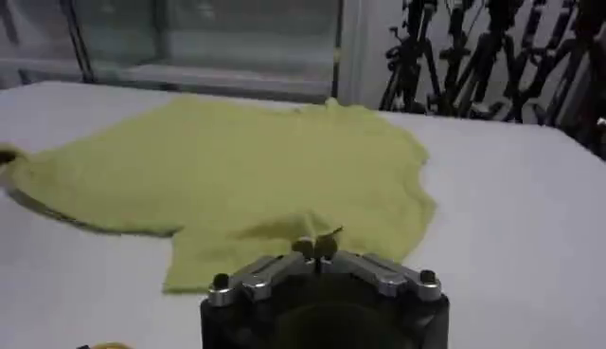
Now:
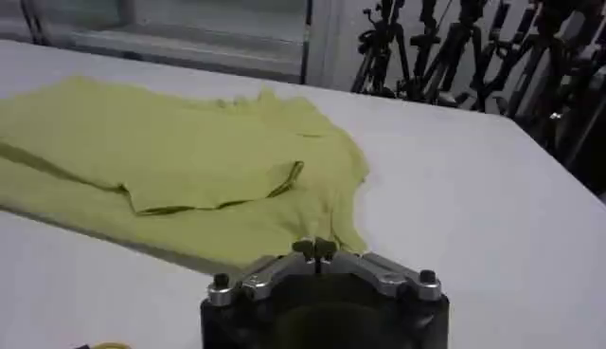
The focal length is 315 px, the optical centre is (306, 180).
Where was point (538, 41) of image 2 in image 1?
[576, 45]
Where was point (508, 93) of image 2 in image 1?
[546, 100]
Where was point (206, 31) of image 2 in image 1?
[237, 59]
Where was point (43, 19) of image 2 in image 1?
[91, 58]
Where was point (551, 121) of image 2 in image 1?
[597, 127]
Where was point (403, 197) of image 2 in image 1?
[459, 216]
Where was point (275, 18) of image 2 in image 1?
[302, 42]
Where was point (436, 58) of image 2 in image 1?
[466, 70]
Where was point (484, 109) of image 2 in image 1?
[521, 118]
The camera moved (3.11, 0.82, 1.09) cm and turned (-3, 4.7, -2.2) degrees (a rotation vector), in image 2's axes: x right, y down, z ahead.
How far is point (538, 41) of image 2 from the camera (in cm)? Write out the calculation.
Match in image 1: (576, 45)
Lens distortion: small
With the camera's turn undone = (576, 45) rotated by (3, -4.7, 2.2) degrees = (544, 44)
Shift in x = 544 - 538 = 6 px, too small to triangulate
Estimated depth ≈ 105.6 cm
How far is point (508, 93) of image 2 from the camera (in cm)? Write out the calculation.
Match in image 1: (546, 100)
Lens distortion: small
With the camera's turn undone = (546, 100) rotated by (3, -4.7, 2.2) degrees = (513, 96)
Shift in x = 513 - 508 = 5 px, too small to triangulate
Estimated depth ≈ 133.3 cm
